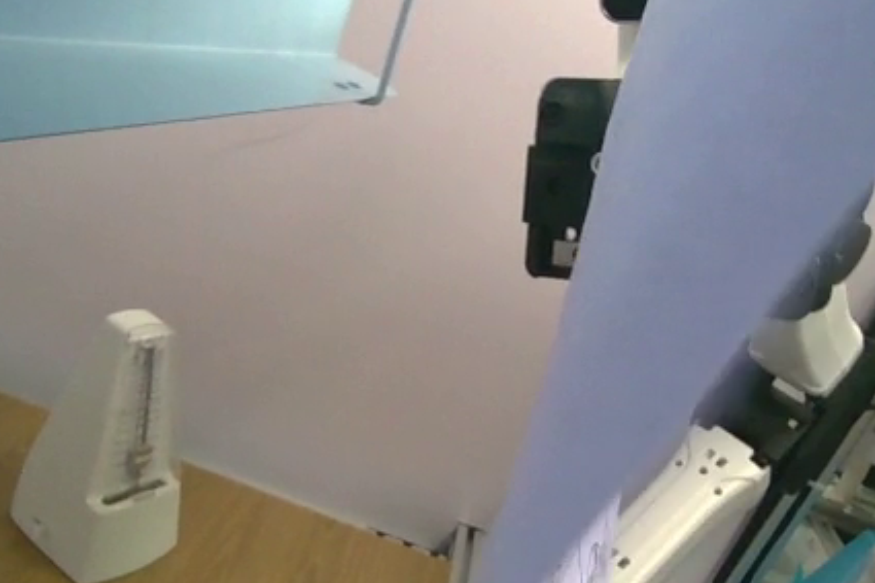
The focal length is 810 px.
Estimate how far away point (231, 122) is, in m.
0.72
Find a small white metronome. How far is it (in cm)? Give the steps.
Pixel: (108, 460)
Edges: (31, 448), (173, 448)
Apparent size = 173 - 31 = 142 px
True size ~ 10.5 cm
Distance = focal length * true size / apparent size = 810 * 10.5 / 142 = 59.9 cm
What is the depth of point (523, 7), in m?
0.68
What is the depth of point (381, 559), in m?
0.78
